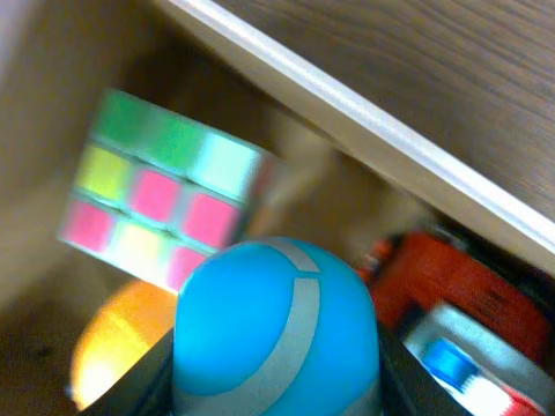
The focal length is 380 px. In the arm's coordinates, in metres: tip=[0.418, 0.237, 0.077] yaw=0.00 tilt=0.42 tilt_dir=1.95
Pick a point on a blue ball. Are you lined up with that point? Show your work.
Blue ball: at (276, 342)
Where the gripper would land: (264, 344)
Error right in the picture ~ 0.007 m
Error up in the picture ~ 0.011 m
Picture right, in the arm's axes = (cos(yaw), sin(yaw)) = (cos(0.00), sin(0.00)) = (1.000, 0.000)
Picture up, in the arm's axes = (-sin(yaw), cos(yaw)) = (0.000, 1.000)
Move = error right * picture right + error up * picture up = 0.007 * (1.000, 0.000) + 0.011 * (0.000, 1.000) = (0.007, 0.011) m
New position = tip + move = (0.418, 0.237) + (0.007, 0.011) = (0.425, 0.248) m
Length of the move = sqrt(0.007**2 + 0.011**2) = 0.013 m
Lined up (within 0.02 m)? 0.013 < 0.02, so yes
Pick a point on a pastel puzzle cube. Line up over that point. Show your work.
Pastel puzzle cube: at (171, 179)
Where the gripper would land: (264, 344)
Error right in the picture ~ -0.036 m
Error up in the picture ~ 0.043 m
Picture right, in the arm's axes = (cos(yaw), sin(yaw)) = (cos(0.00), sin(0.00)) = (1.000, 0.000)
Picture up, in the arm's axes = (-sin(yaw), cos(yaw)) = (0.000, 1.000)
Move = error right * picture right + error up * picture up = -0.036 * (1.000, 0.000) + 0.043 * (0.000, 1.000) = (-0.036, 0.043) m
New position = tip + move = (0.418, 0.237) + (-0.036, 0.043) = (0.382, 0.280) m
Length of the move = sqrt((-0.036)**2 + 0.043**2) = 0.056 m
Already lined up (within 0.02 m)? 0.056 >= 0.02, so no
